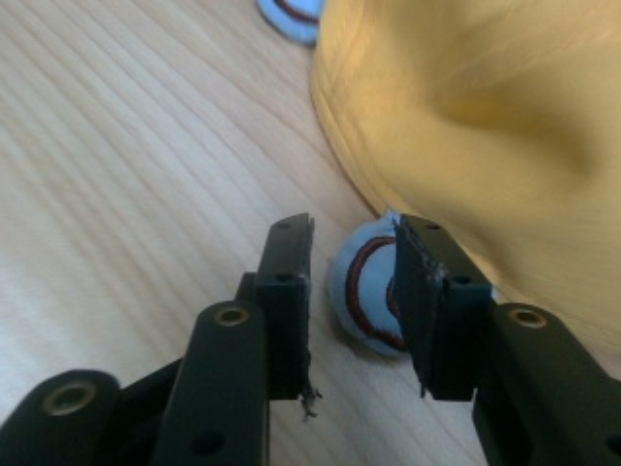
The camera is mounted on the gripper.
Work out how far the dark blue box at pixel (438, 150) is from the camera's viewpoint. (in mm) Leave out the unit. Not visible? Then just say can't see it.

can't see it

What is the direct line distance between the blue round badge at pixel (365, 296) and the spot at pixel (278, 430) (mm)? Leave out the unit. Not visible? Then just say can't see it.

46

